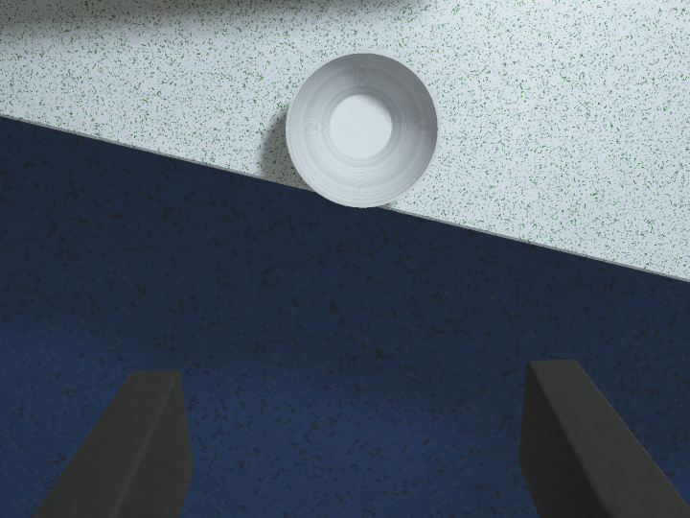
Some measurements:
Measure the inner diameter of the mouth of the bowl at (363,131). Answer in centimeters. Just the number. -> 7.9
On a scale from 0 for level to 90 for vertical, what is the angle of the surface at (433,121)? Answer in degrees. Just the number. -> 67
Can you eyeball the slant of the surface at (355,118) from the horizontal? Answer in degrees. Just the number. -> 0
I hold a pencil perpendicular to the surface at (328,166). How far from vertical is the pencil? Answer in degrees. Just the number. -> 56
